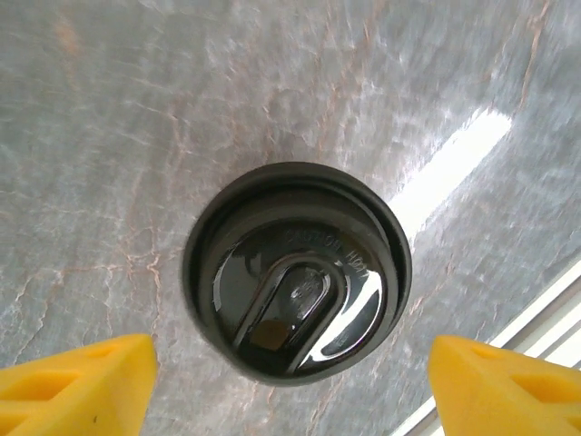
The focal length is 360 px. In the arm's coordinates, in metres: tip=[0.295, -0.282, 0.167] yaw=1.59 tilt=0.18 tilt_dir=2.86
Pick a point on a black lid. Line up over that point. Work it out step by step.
Black lid: pixel (297, 272)
Going straight down, the gripper lands at: (286, 290)
Offset right in the image ~ 0.004 m
Offset up in the image ~ 0.007 m
Image right, in the arm's axes = (cos(yaw), sin(yaw)) = (cos(1.59), sin(1.59)) = (-0.019, 1.000)
Image up, in the arm's axes = (-sin(yaw), cos(yaw)) = (-1.000, -0.019)
Move = offset right * image right + offset up * image up = 0.004 * (-0.019, 1.000) + 0.007 * (-1.000, -0.019) = (-0.007, 0.004) m
Goal = tip + move = (0.295, -0.282) + (-0.007, 0.004) = (0.288, -0.278) m
Distance to move = sqrt((-0.007)**2 + 0.004**2) = 0.008 m
Lined up already (within 0.02 m)? 0.008 < 0.02, so yes
